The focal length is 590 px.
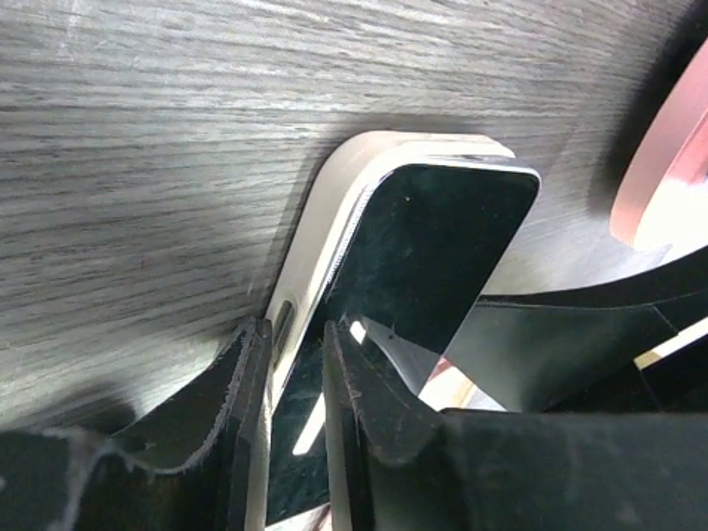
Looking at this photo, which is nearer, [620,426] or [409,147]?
[620,426]

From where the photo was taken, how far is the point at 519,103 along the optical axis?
18.3 centimetres

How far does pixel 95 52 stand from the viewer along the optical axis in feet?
0.256

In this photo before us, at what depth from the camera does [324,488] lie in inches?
8.26

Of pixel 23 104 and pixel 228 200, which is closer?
pixel 23 104

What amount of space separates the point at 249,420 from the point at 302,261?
59 mm

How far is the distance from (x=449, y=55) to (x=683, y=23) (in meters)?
0.161

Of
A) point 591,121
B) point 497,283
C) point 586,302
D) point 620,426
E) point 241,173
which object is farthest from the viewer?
point 497,283

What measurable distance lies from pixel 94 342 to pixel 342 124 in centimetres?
6.9

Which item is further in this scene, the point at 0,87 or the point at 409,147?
the point at 409,147

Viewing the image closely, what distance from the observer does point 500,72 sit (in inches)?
6.40

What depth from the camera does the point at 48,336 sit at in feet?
0.334

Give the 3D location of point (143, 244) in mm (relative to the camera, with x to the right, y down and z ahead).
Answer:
(-39, -4, 106)

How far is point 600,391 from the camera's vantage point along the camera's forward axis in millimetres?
229

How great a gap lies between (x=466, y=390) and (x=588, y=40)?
0.641 ft

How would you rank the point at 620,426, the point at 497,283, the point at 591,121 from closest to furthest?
1. the point at 620,426
2. the point at 591,121
3. the point at 497,283

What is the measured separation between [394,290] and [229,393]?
0.250 ft

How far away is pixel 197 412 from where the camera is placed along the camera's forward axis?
8.1 centimetres

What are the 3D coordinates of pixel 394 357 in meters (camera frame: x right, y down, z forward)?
(0.012, 0.029, 0.185)

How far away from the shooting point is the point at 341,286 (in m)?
0.142

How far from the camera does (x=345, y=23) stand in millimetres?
109

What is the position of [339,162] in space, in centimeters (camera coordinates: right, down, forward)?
(-0.3, -2.2, 12.8)

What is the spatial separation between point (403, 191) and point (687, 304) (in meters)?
0.135
